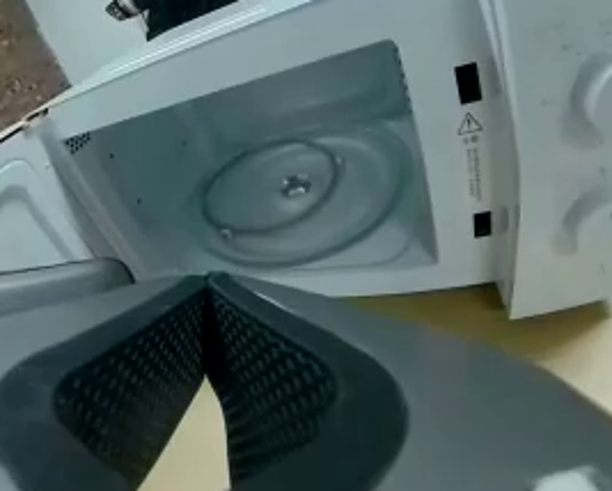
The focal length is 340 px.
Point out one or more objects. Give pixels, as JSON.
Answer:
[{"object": "turntable plate", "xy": [289, 184]}]

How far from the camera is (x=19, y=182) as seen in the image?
0.726 ft

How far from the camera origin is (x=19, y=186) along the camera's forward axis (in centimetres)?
22.2

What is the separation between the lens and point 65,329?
70 mm

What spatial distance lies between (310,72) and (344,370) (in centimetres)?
42.7

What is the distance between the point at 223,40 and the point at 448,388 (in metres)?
0.18

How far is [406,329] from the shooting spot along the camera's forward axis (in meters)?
0.09

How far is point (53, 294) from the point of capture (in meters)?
0.11

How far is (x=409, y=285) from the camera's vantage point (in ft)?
0.94

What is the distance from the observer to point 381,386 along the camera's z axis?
71mm

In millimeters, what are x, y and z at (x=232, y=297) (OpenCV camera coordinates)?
(-20, 15, 99)

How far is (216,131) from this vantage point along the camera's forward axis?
48.8 cm

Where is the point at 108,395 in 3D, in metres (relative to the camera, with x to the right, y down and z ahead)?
(-0.041, 0.037, 0.073)
